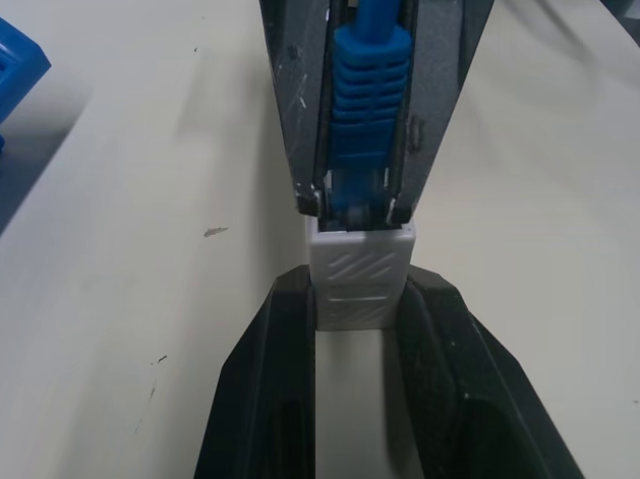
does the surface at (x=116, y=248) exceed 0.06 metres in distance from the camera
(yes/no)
yes

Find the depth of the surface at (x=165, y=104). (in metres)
0.156 metres

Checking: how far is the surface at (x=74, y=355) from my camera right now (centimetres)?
9.5 centimetres

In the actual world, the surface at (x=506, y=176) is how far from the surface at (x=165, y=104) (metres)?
0.127 metres

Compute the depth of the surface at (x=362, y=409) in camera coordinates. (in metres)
0.084 metres

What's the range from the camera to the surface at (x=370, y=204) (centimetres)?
7.1 centimetres

